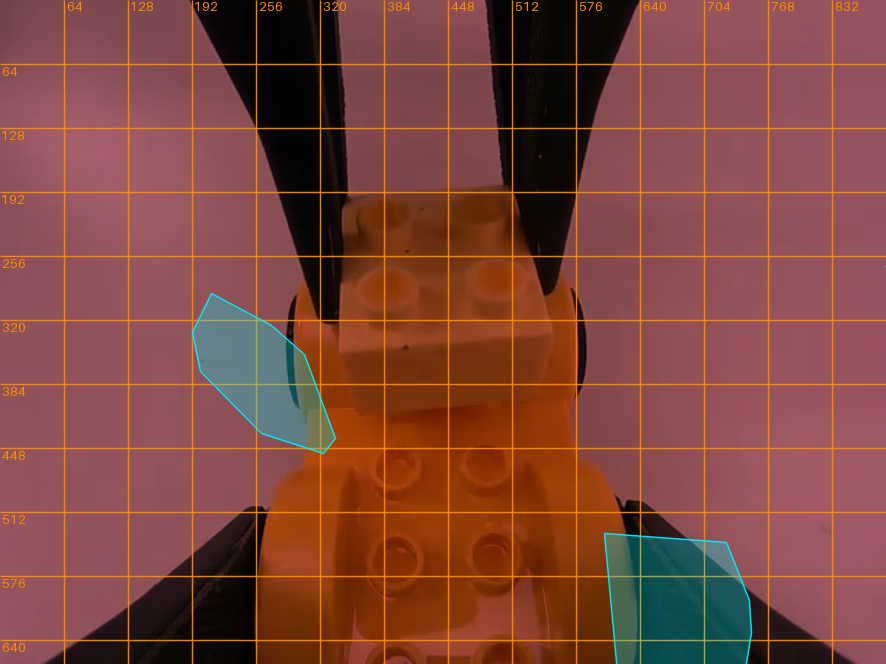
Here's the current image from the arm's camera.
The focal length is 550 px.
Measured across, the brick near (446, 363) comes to 3.2 cm.
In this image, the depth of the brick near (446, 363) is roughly 8.4 cm.
